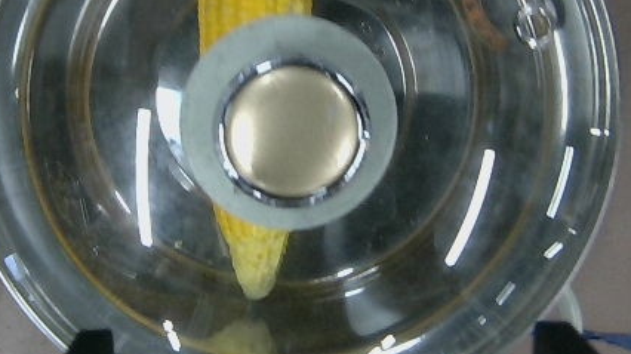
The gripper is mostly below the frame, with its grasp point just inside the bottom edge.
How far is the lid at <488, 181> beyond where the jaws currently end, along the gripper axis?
Approx. 5.7 in
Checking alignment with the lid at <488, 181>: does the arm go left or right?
Right
